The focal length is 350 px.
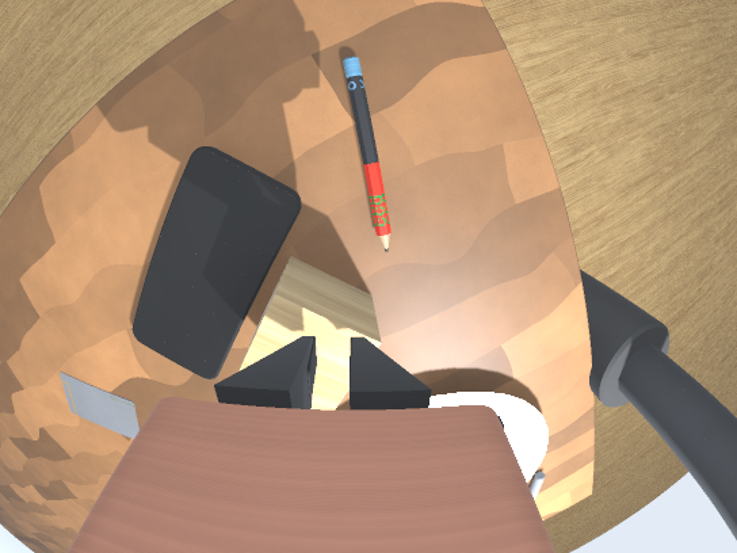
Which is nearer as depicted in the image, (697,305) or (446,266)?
(446,266)

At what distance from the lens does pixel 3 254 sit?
0.572 ft

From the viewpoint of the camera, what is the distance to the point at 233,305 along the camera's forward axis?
0.197 meters

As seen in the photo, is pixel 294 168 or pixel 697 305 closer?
pixel 294 168

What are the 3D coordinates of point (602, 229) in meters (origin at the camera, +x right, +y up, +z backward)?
(0.994, 0.184, -1.235)

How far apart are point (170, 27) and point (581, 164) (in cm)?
160.1

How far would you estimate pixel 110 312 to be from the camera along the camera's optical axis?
7.91 inches

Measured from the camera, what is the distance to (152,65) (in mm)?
147

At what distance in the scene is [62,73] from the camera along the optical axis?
816mm

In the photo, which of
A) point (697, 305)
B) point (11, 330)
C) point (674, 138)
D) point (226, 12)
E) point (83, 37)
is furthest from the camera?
point (697, 305)

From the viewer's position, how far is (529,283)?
0.709 feet

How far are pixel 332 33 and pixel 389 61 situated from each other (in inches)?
1.37

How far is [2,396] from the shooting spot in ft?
0.754

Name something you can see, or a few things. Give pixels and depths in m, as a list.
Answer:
- phone (212, 259): 0.185 m
- pencil (367, 149): 0.171 m
- cube (320, 316): 0.152 m
- card (100, 407): 0.233 m

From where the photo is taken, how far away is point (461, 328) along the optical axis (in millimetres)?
224

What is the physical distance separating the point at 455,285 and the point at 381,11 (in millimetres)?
167

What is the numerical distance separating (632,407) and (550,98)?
1965 millimetres

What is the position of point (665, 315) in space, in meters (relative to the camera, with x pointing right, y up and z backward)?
(1.691, -0.243, -1.461)
